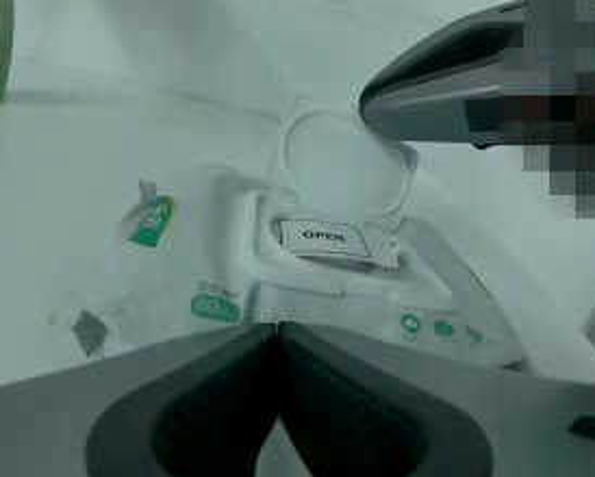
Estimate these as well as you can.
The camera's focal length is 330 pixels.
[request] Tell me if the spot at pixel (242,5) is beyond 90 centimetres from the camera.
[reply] nope
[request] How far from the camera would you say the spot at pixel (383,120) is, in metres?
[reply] 0.164
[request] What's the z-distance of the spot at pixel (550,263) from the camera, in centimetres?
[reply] 75.7
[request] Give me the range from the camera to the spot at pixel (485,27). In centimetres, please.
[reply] 14.7
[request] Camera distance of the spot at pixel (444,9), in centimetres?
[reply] 40.6
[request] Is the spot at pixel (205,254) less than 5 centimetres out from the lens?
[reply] nope
